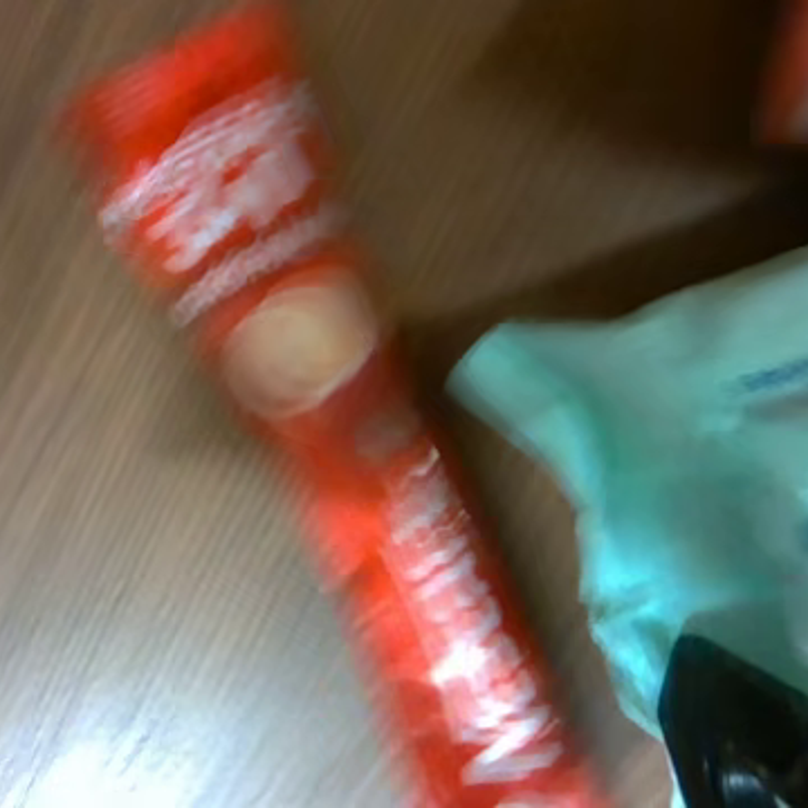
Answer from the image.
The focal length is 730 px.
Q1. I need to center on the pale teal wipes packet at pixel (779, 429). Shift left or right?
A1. Right.

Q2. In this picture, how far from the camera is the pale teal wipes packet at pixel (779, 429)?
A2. 8.1 centimetres.

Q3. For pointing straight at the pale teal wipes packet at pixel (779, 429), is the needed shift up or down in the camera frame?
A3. Up.

